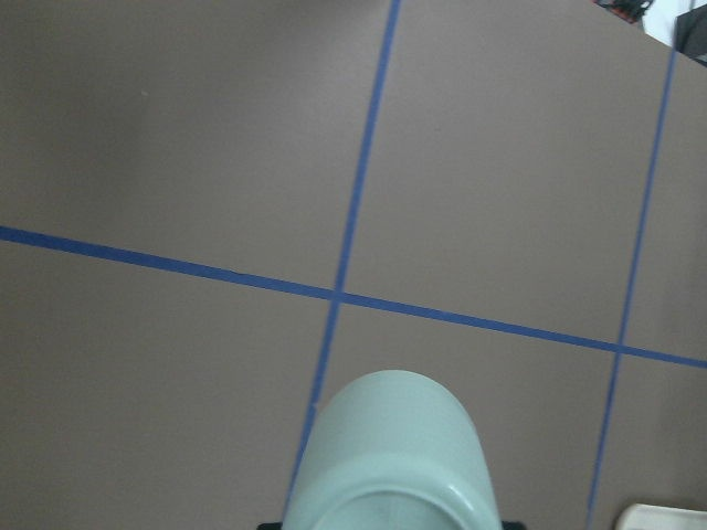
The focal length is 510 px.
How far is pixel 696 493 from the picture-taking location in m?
0.636

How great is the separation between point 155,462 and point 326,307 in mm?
193

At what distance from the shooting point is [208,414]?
1.441 feet

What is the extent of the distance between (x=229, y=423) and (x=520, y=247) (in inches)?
13.33

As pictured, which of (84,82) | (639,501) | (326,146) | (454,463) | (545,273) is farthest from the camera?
(639,501)

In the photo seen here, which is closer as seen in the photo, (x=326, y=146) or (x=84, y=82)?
(x=84, y=82)

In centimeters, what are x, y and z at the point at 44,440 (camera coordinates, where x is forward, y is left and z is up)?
(39.9, 24.1, -13.5)

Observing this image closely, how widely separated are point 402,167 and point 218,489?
13.25 inches

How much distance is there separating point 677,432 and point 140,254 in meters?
0.640

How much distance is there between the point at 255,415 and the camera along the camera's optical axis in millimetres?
452

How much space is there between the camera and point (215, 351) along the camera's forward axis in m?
0.440

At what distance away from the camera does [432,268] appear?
507mm

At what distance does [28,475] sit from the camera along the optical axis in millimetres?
395

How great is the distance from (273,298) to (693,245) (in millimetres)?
518

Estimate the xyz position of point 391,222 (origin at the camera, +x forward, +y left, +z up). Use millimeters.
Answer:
(492, -36, 43)

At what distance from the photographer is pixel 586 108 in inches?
22.32

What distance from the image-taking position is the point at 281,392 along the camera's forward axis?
1.507 ft

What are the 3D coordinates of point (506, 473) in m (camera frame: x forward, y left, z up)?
(0.539, -0.161, -0.217)

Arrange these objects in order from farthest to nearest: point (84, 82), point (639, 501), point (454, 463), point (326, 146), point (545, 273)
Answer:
1. point (639, 501)
2. point (545, 273)
3. point (326, 146)
4. point (84, 82)
5. point (454, 463)

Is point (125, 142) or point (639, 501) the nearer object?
point (125, 142)

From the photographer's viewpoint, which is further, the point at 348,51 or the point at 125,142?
the point at 348,51

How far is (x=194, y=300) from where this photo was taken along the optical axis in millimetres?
434

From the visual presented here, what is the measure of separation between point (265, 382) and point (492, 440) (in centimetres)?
24.8
